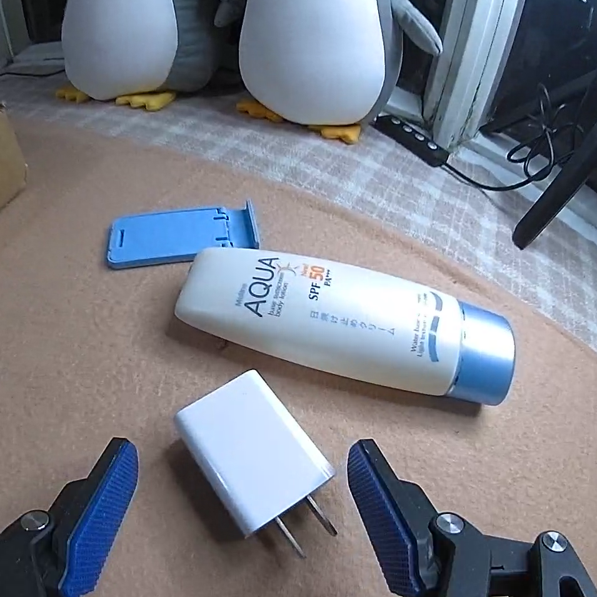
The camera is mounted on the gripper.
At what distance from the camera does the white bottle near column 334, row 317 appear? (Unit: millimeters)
Estimated at 140 millimeters.

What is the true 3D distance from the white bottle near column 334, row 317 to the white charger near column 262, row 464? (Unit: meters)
0.060 meters or so.

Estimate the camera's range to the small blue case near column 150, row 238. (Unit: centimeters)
19.0 centimeters or so.

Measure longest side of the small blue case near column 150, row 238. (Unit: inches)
around 3.1 inches

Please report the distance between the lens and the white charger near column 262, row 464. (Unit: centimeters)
Roughly 11.5 centimeters from the viewpoint.

